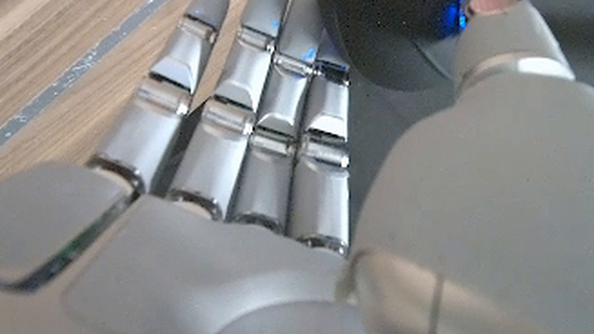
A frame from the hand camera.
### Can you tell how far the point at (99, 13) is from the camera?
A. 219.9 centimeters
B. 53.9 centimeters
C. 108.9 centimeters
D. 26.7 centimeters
D

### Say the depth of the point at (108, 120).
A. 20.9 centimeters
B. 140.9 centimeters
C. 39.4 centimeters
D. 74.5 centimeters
C

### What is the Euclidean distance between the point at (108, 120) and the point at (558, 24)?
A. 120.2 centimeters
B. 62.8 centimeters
B

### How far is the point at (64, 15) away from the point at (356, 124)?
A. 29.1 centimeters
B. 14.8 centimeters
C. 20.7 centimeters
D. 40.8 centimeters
D

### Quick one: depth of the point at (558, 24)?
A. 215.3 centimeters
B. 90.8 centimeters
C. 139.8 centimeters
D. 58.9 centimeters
D

